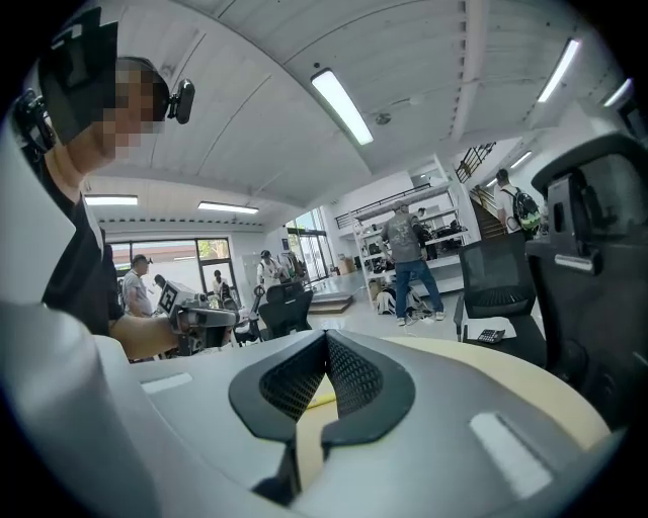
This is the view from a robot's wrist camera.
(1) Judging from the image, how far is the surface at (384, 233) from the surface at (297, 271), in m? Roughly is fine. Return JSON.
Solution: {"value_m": 3.6}
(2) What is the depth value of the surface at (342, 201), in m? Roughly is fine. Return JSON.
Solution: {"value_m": 6.2}
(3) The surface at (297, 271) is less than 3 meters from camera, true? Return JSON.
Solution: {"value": false}
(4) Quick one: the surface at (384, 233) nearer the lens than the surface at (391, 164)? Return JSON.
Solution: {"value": true}
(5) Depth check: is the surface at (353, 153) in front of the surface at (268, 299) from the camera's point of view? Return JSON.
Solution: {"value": false}
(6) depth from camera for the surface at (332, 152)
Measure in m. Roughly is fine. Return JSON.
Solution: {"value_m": 2.4}
